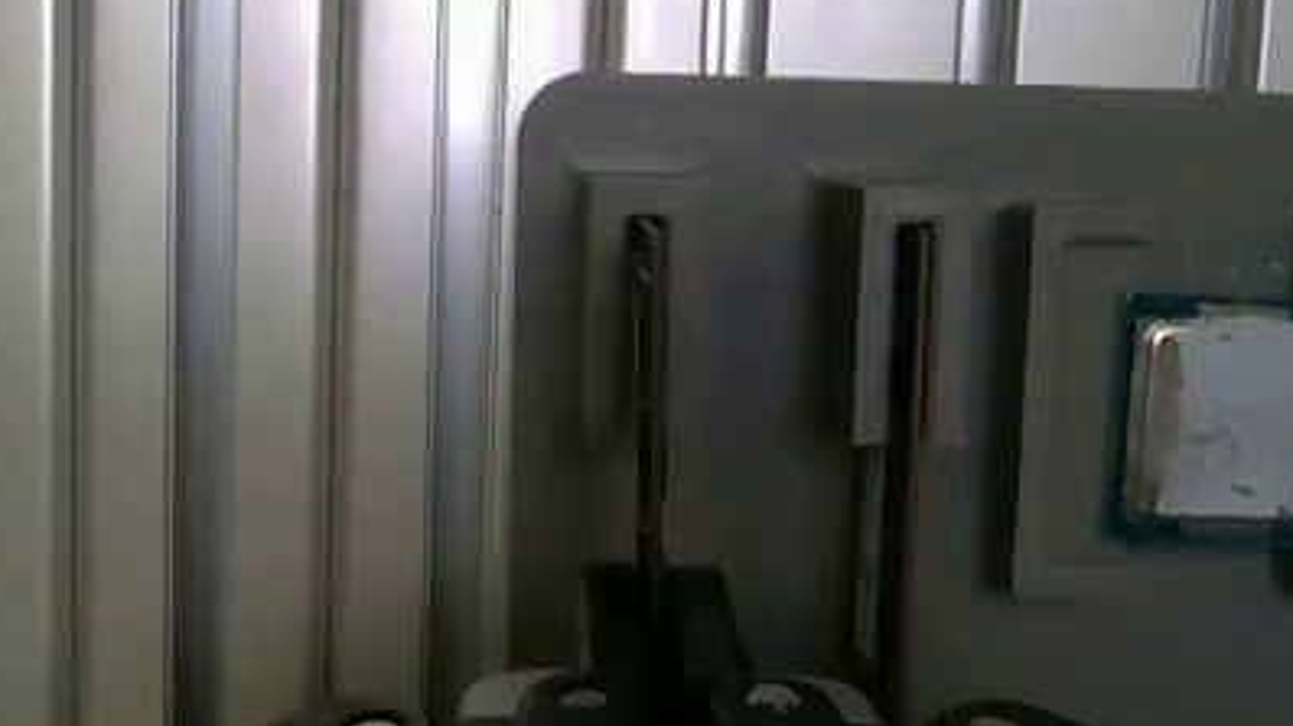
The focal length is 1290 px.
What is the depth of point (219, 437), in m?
0.20
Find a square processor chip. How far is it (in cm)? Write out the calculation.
Position in the image: (1229, 434)
Edge pixels: (1228, 541), (1242, 301)
Apparent size = √((1242 - 1228)² + (541 - 301)²) = 240 px
Physical size ≈ 3.6 cm
Depth = focal length × physical size / apparent size = 1290 × 3.6 / 240 = 19.4 cm
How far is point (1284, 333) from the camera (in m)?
0.18
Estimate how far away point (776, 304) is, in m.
0.19
